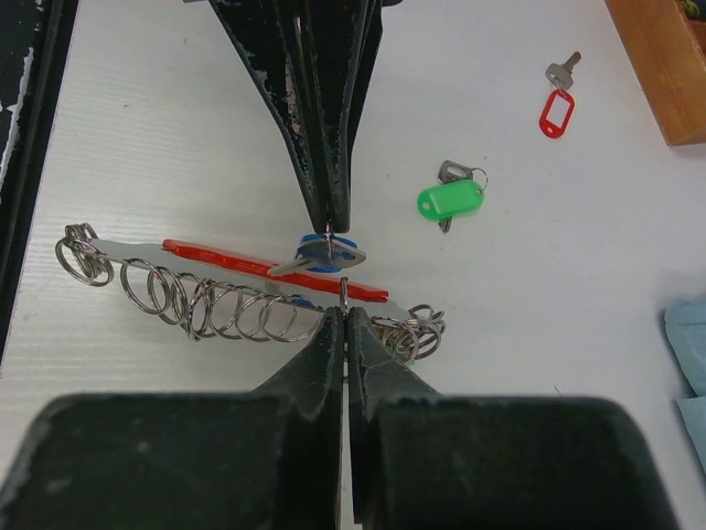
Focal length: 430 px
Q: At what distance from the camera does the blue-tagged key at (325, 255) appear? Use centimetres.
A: 16
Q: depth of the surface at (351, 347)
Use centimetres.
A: 11
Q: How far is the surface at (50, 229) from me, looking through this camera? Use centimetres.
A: 21
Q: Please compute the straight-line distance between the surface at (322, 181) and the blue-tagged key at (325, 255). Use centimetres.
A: 3
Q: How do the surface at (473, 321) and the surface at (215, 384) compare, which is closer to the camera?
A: surface at (215, 384)
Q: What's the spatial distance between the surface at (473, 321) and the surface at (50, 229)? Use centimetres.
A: 24
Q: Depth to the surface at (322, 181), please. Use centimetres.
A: 13
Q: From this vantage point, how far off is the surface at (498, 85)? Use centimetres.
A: 33
